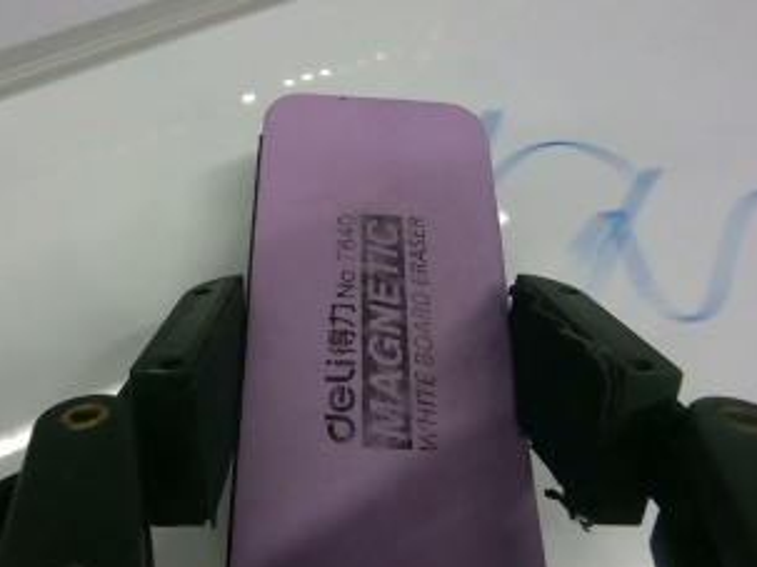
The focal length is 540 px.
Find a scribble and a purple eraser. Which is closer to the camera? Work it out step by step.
Scribble: at (605, 243), depth ≈ 14.4 cm
Purple eraser: at (383, 510), depth ≈ 7.8 cm
Compare the depths: 7.8 < 14.4
Closer: purple eraser
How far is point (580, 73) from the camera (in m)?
0.17
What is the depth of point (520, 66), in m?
0.17
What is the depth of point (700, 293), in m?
0.14
